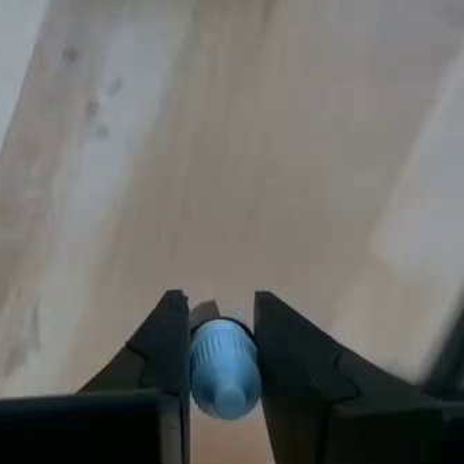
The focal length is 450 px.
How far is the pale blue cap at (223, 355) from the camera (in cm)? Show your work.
Physical span ≈ 1.9 cm
Edge pixels: (222, 318), (227, 418)
Span in pixels = √((227 − 222)² + (418 − 318)²) = 100 px
Distance from the camera = focal length × physical span ÷ span in pixels = 450 × 1.9 ÷ 100 = 8.6 cm
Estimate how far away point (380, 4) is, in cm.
15.1
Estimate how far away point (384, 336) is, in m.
0.17
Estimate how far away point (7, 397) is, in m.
0.18
